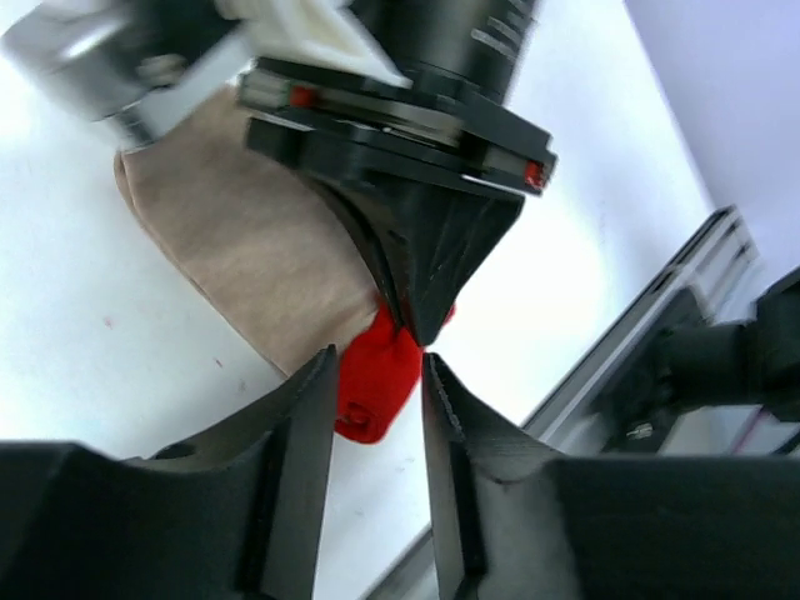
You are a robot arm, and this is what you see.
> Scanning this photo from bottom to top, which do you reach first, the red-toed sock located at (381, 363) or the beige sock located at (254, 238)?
the red-toed sock
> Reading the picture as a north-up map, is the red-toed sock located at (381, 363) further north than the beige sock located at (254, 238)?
no
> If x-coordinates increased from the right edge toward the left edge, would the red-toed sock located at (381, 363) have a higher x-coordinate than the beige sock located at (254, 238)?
no
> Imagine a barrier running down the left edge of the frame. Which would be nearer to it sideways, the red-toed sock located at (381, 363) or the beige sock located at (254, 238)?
the beige sock
